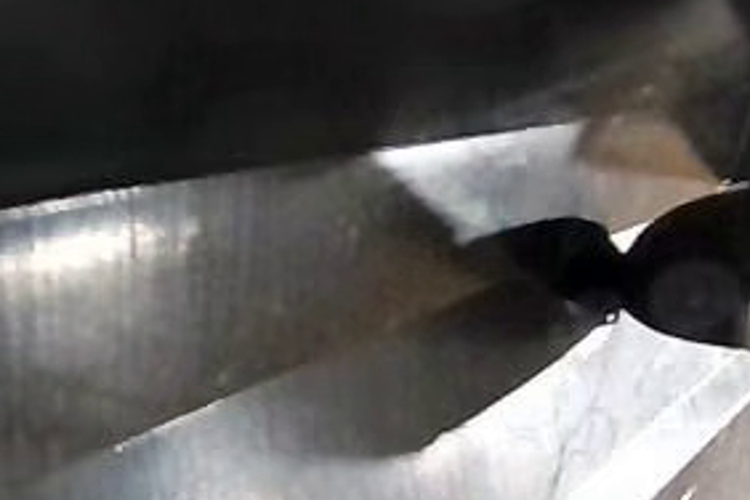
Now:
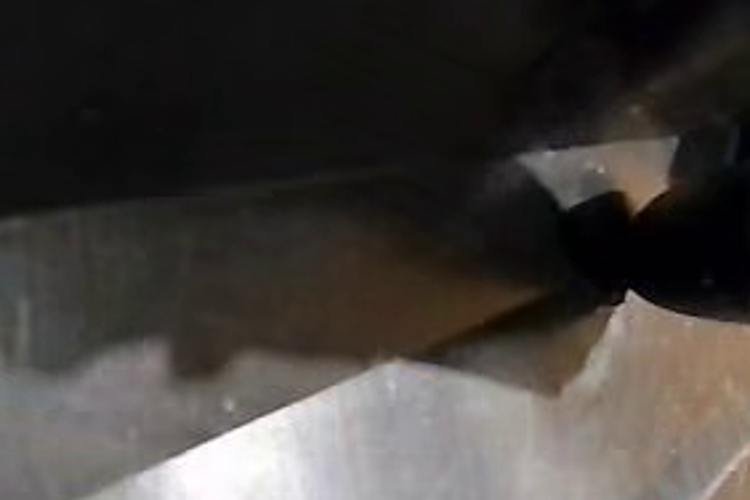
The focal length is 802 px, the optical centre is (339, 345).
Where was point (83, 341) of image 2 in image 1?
moved
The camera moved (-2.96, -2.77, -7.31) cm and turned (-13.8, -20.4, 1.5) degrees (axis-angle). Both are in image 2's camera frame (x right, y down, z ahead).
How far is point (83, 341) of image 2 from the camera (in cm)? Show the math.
In image 1: it moved, so can't triangulate
Estimated depth ≈ 7.8 cm
